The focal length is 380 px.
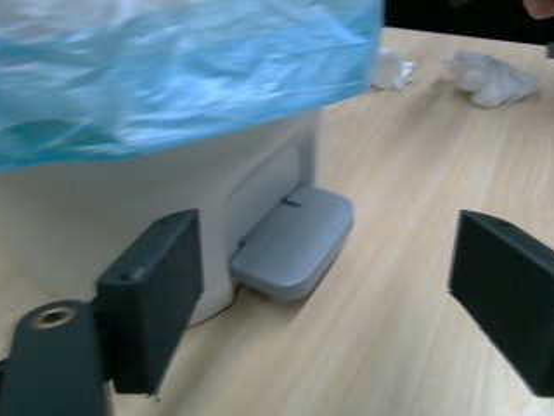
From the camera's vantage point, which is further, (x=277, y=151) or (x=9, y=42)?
(x=277, y=151)

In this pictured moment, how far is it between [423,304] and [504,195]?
10.8cm

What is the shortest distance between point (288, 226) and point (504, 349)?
120mm

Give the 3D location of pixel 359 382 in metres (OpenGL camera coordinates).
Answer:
(0.035, -0.074, -0.158)

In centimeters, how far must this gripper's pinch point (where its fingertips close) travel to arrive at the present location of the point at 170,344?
5.4

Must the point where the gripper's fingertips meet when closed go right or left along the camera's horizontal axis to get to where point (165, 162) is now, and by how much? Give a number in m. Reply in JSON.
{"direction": "left", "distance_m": 0.052}

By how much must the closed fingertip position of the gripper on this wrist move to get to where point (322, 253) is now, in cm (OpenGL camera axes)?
(0.7, -1.4, -6.2)

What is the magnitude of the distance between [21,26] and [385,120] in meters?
0.271

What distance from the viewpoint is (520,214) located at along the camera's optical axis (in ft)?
0.727

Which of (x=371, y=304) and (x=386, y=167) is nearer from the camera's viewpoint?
(x=371, y=304)

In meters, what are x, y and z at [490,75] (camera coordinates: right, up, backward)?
(0.191, 0.118, -0.324)

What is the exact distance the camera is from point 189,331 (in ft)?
0.602

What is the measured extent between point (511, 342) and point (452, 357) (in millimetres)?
95

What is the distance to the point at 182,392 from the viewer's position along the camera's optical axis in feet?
0.532

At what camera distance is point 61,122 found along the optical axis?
0.102m

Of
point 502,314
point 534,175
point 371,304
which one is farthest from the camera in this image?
point 534,175

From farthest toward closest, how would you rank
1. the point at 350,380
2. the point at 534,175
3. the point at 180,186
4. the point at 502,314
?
the point at 534,175
the point at 350,380
the point at 180,186
the point at 502,314

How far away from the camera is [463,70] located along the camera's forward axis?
335 millimetres

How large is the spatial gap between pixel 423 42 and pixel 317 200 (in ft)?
1.148

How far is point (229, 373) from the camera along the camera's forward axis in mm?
166

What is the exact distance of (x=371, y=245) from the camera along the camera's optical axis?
0.703ft

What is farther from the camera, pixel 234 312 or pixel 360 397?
pixel 234 312

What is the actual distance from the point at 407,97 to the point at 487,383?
263 mm

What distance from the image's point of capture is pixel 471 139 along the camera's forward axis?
0.937ft

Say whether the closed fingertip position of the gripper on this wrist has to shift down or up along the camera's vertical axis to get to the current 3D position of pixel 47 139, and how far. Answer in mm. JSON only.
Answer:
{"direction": "up", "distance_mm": 26}

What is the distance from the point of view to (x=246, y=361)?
0.170 meters

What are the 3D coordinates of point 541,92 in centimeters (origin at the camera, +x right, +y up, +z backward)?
(24.2, 10.6, -33.1)
